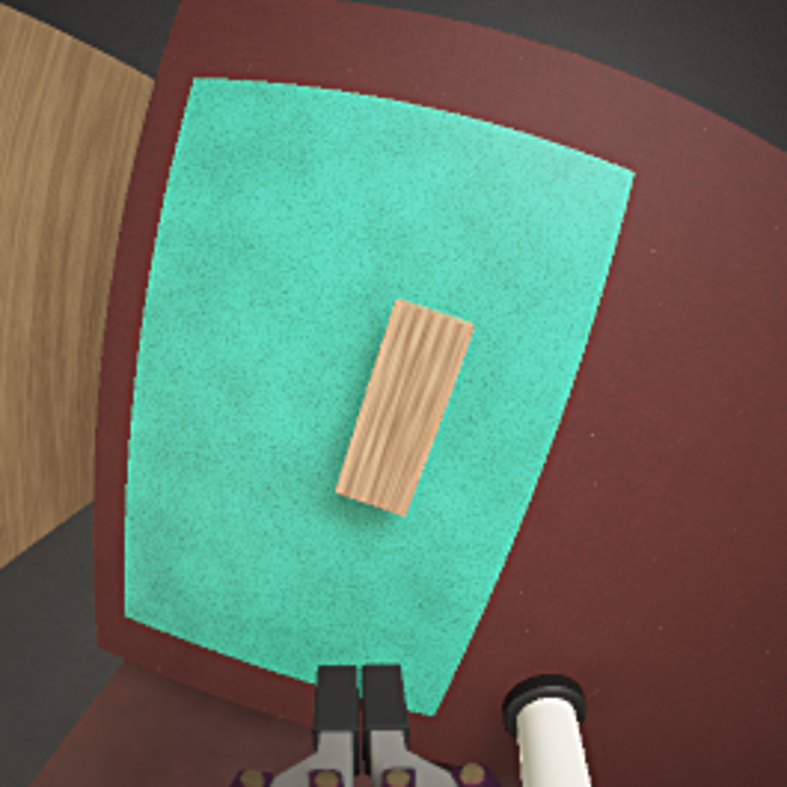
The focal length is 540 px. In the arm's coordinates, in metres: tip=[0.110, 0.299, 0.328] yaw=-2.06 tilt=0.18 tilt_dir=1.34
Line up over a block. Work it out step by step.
Block: at (402, 405)
Spot straight below the gripper: (418, 423)
Gap right in the image ≈ -0.012 m
Gap up in the image ≈ 0.013 m
Image right, in the arm's axes = (cos(yaw), sin(yaw)) = (cos(-2.06), sin(-2.06)) = (-0.470, -0.883)
Image up, in the arm's axes = (-sin(yaw), cos(yaw)) = (0.883, -0.470)
Move = gap right × image right + gap up × image up = -0.012 × (-0.470, -0.883) + 0.013 × (0.883, -0.470) = (0.017, 0.004) m
New position = tip + move = (0.110, 0.299) + (0.017, 0.004) = (0.127, 0.303) m
Length of the move = √(0.017² + 0.004²) = 0.017 m
Lined up before the move (within 0.02 m)? 0.017 < 0.02, so yes
